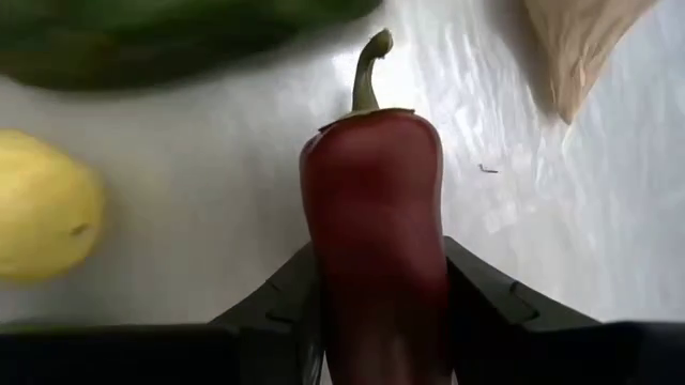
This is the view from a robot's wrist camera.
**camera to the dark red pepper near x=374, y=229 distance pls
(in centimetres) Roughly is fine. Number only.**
7

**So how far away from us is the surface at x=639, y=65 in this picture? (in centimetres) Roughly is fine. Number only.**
14

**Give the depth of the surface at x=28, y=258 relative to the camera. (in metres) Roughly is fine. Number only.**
0.09

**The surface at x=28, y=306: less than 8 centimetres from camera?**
Nope

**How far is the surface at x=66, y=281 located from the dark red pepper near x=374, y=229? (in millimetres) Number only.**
130

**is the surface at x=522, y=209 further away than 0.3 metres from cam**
Nope

